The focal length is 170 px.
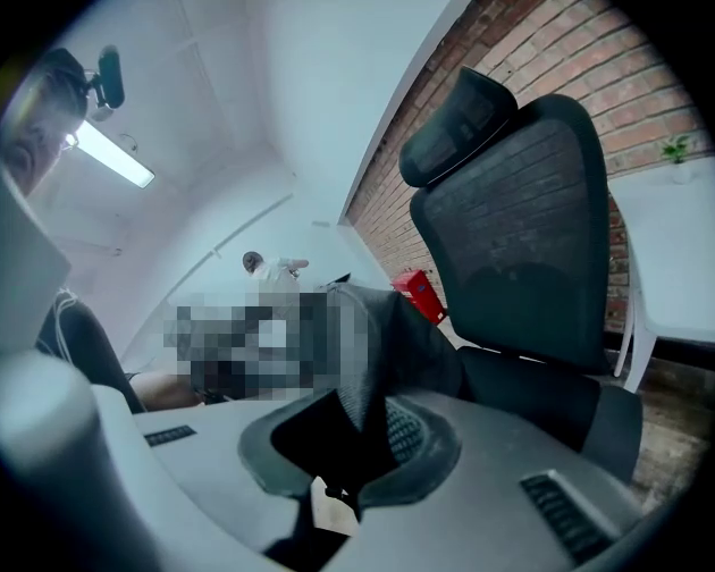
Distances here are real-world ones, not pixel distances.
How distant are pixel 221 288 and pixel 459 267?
2385mm

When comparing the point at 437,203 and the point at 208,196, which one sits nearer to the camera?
the point at 437,203

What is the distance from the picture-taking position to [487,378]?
1.358 ft

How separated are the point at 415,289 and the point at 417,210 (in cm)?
102.8

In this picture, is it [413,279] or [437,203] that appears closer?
[437,203]

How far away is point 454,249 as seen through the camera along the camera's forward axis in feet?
1.47

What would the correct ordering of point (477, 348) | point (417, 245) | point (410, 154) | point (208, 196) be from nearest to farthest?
point (410, 154) → point (477, 348) → point (417, 245) → point (208, 196)

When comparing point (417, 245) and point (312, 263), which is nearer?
point (417, 245)

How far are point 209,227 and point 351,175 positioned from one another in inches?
77.38

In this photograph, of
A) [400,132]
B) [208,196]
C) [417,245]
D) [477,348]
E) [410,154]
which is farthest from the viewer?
[208,196]

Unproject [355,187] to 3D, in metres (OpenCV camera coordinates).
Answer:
(-0.014, -0.833, 1.339)

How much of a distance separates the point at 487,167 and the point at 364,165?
3.218ft

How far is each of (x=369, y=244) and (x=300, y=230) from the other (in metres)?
0.87

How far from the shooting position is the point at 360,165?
3.293ft

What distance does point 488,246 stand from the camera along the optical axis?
0.35m

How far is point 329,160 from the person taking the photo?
1.21 metres

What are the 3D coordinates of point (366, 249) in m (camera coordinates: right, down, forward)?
(0.108, -0.470, 2.152)

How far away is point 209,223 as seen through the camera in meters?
1.75

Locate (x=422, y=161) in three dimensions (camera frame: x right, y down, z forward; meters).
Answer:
(0.172, -0.328, 0.379)

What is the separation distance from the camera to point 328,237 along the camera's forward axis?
6.819ft

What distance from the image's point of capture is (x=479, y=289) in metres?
0.42

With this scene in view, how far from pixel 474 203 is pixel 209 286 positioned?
2570 millimetres

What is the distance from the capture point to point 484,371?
17.40 inches
